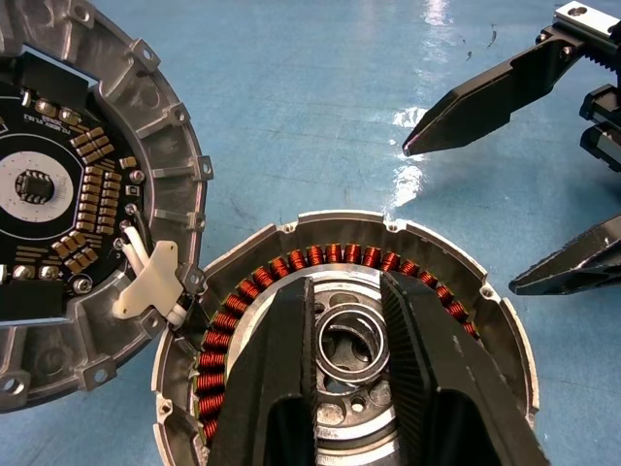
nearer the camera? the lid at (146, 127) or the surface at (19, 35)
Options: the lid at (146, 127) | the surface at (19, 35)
the surface at (19, 35)
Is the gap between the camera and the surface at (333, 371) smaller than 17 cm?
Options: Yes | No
Yes
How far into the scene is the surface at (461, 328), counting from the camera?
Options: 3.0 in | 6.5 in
3.0 in
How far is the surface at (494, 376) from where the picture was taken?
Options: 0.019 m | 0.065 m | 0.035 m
0.065 m
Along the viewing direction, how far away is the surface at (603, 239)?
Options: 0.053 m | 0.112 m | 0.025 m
0.112 m
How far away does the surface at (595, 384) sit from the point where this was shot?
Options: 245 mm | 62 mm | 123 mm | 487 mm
123 mm
